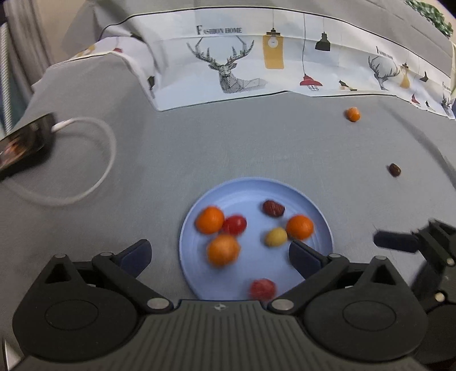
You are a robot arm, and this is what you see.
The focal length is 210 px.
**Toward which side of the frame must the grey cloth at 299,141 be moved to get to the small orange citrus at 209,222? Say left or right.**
Left

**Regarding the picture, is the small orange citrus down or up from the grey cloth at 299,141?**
Down

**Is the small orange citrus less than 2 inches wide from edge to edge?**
Yes

